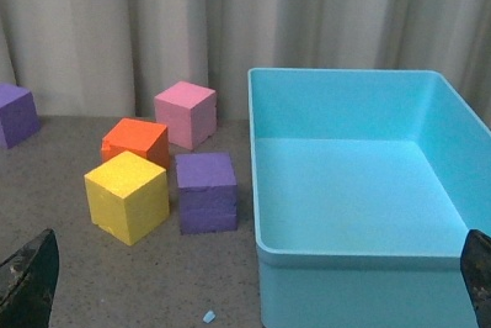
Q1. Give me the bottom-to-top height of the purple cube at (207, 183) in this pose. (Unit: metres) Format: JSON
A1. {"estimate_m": 0.064}

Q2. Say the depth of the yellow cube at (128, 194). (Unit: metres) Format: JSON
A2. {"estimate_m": 0.466}

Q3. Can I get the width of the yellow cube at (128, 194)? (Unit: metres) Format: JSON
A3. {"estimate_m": 0.090}

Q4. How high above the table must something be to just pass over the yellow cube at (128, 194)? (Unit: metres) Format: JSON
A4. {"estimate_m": 0.064}

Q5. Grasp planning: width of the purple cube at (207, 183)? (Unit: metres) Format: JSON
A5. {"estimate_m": 0.056}

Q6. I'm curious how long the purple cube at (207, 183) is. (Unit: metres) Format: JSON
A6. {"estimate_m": 0.082}

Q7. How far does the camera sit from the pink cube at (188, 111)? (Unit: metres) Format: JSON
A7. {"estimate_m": 0.628}

